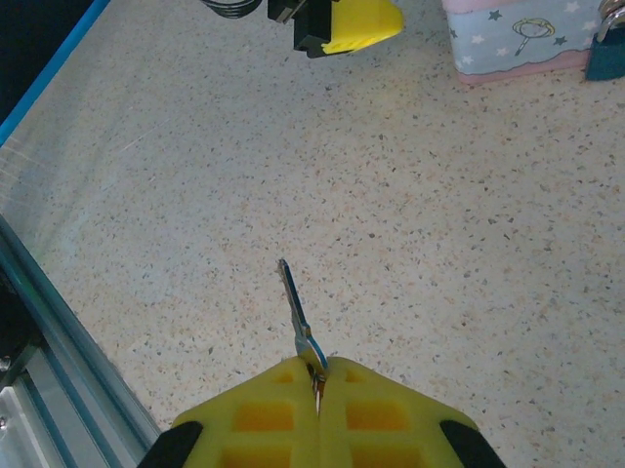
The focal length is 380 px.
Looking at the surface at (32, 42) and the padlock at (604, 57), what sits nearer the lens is the padlock at (604, 57).
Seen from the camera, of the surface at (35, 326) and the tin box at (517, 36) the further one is the surface at (35, 326).
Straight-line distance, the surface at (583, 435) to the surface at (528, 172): 5 inches.
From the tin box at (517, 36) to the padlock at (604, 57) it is 2 inches.
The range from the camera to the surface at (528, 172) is 9 inches.
